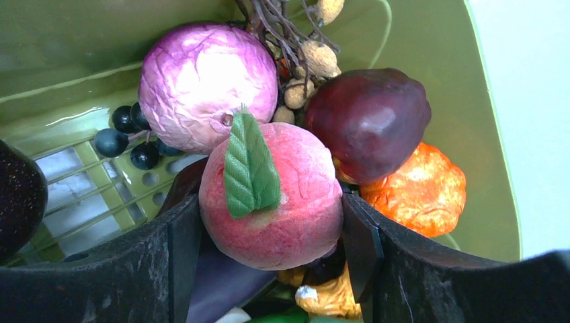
**Tell me the distance between the camera and the spot at (396, 151).
[1] 16.9 cm [2] 34.6 cm [3] 11.8 cm [4] 24.2 cm**
[1]

**Taking depth into account, what's the distance between the spot at (523, 60) and the spot at (361, 160)?
[1] 25.3 cm [2] 12.2 cm**
[1]

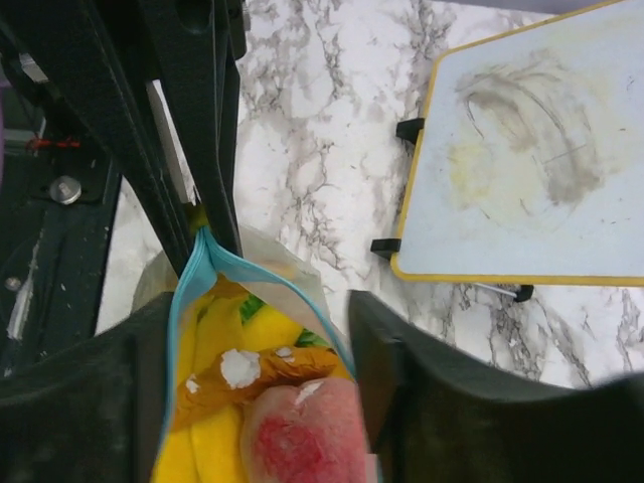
**Tell me the distance between the camera and the spot at (101, 389).
[1] 8.0 cm [2] 14.1 cm [3] 4.6 cm**
[1]

**Taking depth into account, what's the distance between the spot at (437, 173) and the spot at (101, 389)?
[1] 40.7 cm [2] 17.3 cm [3] 26.6 cm [4] 11.3 cm**
[1]

